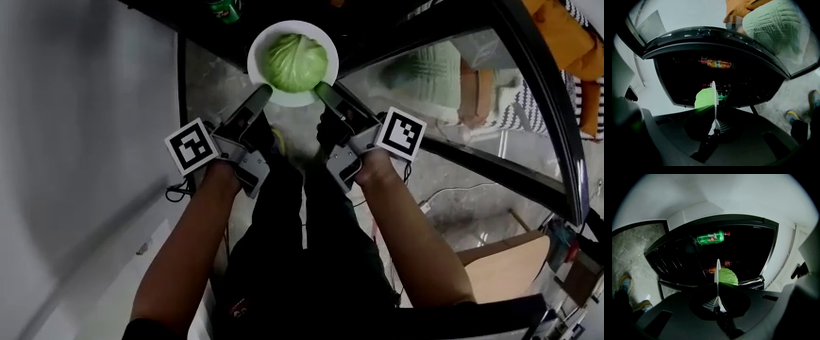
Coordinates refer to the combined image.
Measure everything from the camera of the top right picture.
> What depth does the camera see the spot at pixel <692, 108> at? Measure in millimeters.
301 mm or so.
